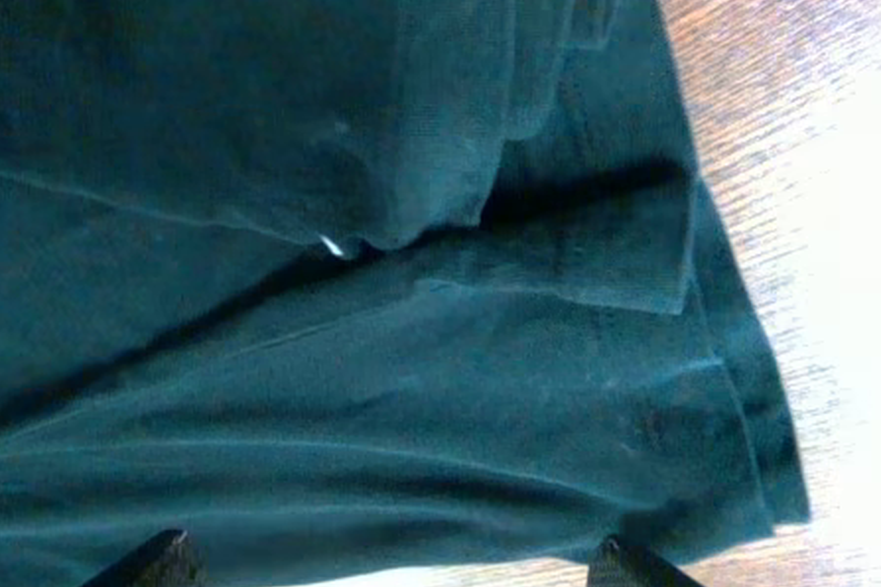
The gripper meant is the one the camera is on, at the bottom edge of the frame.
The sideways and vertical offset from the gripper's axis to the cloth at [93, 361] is 107 mm to the left and 33 mm down.
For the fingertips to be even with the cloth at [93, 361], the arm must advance 129 mm.
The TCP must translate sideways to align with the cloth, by 107 mm to the left.
